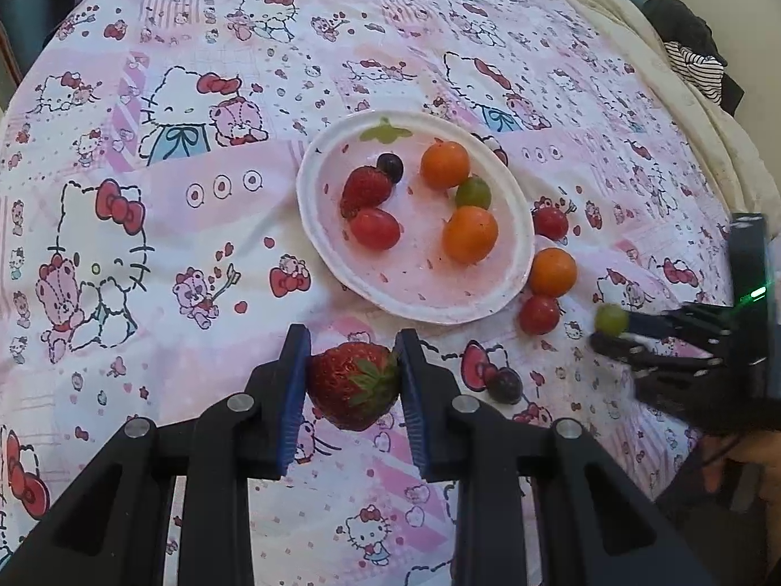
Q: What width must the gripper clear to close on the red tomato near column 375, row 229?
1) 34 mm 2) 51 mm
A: 1
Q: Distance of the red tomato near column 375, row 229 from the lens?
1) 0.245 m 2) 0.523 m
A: 1
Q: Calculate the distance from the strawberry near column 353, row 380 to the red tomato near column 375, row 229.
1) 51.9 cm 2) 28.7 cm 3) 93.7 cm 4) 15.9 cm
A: 4
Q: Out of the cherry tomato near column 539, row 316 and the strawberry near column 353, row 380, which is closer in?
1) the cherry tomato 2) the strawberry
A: 2
